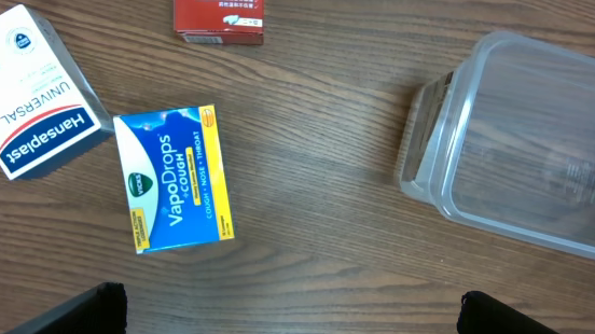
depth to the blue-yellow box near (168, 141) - 0.28 m
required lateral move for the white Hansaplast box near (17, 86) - left
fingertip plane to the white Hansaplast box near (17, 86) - 0.19 m
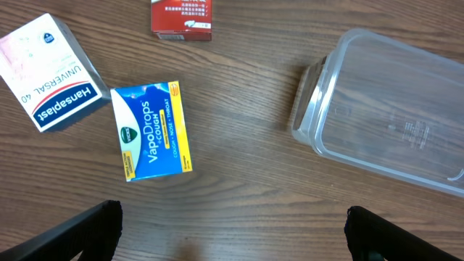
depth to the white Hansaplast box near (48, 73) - 0.26 m
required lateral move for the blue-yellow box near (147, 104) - left
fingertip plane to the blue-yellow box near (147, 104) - 0.19 m
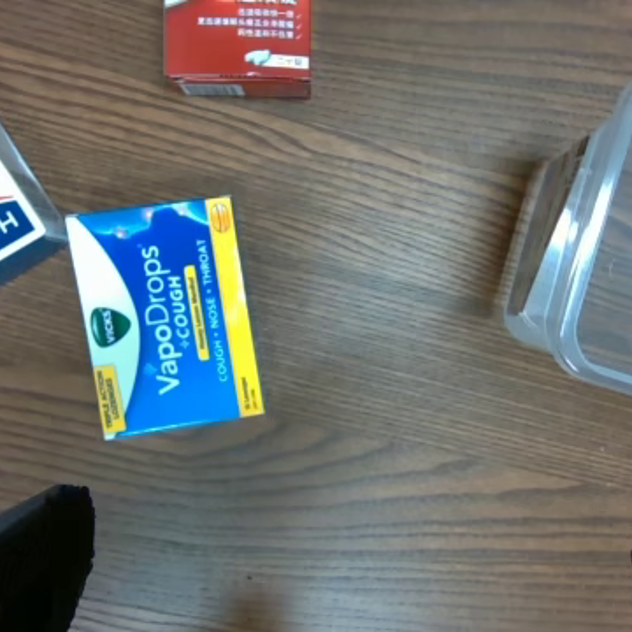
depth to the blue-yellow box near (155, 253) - 0.28 m
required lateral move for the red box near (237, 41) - left
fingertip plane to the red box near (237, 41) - 0.23 m
